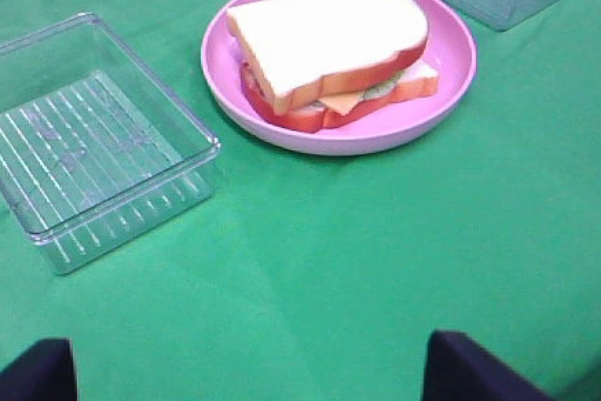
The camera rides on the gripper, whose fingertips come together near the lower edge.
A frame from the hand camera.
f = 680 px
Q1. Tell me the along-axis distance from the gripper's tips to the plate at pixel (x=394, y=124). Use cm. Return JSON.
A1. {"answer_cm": 38.7}

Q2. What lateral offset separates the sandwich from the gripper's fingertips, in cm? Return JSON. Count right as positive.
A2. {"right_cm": 6.9}

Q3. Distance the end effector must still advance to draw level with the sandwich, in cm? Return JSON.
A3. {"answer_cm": 39.5}

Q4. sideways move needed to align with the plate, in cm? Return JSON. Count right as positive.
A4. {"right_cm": 11.5}

